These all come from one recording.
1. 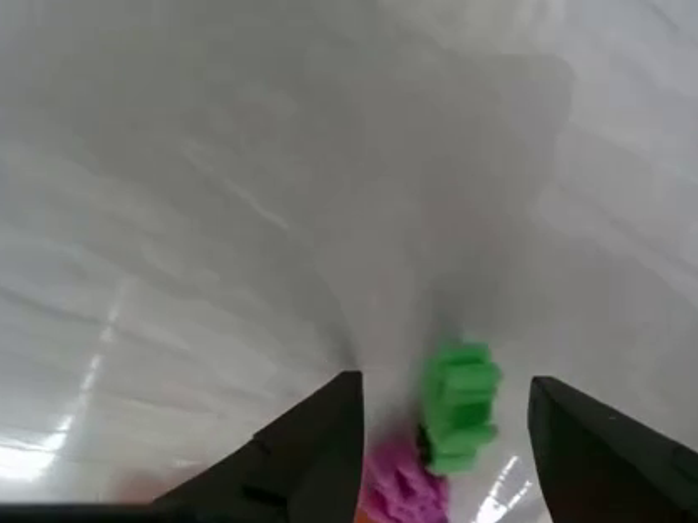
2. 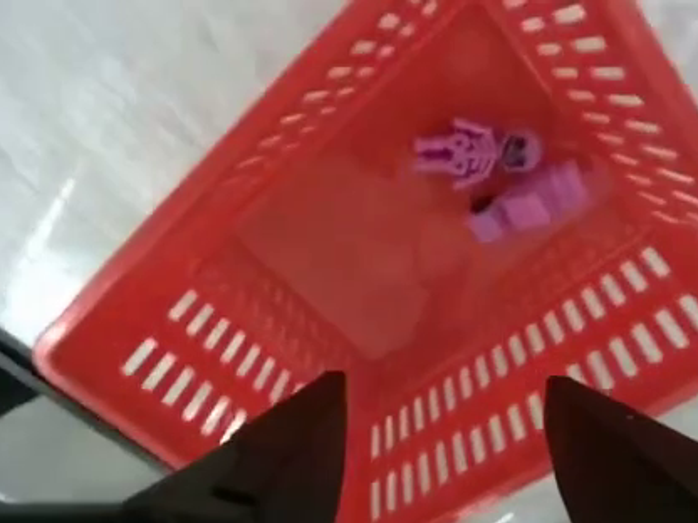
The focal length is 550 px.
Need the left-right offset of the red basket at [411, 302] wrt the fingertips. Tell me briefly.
0.6 centimetres left, roughly.
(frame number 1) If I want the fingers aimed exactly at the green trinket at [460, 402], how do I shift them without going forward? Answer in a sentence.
Adjust 0.2 centimetres right and 0.1 centimetres down.
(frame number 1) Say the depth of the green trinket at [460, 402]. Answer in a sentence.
It's about 10.9 centimetres away.
